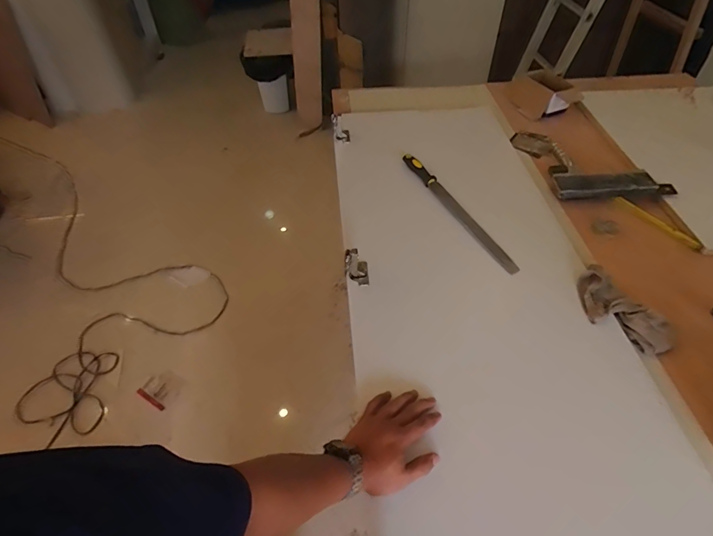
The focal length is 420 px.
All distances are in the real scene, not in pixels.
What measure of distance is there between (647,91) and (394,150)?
841 mm

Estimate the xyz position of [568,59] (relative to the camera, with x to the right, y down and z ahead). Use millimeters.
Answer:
(1039, -1020, 2051)

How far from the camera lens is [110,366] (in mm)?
1623

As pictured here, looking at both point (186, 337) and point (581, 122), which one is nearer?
point (581, 122)

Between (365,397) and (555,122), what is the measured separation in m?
1.002

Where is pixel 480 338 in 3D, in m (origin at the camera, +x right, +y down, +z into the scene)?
(0.234, 0.132, 0.788)

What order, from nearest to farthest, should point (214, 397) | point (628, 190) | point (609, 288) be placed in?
point (609, 288) → point (628, 190) → point (214, 397)

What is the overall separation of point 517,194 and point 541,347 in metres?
0.383

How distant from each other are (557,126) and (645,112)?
0.840 ft

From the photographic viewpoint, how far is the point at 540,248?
0.846 meters

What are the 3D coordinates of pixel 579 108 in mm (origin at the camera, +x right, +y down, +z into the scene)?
(653, -468, 1227)

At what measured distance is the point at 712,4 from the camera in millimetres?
2012

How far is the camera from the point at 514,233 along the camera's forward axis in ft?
2.885

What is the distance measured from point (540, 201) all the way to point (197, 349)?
4.503 ft

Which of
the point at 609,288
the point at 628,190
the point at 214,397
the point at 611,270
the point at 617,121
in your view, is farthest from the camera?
the point at 214,397

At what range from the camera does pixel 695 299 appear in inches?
31.35

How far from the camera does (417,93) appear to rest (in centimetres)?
130.7

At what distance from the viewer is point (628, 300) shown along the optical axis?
0.750 m

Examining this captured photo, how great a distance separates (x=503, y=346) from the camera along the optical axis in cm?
77.3

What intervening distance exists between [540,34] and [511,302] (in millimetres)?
2043

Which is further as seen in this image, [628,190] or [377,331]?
[628,190]

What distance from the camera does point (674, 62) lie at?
2.109 metres

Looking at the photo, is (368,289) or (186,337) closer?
(368,289)
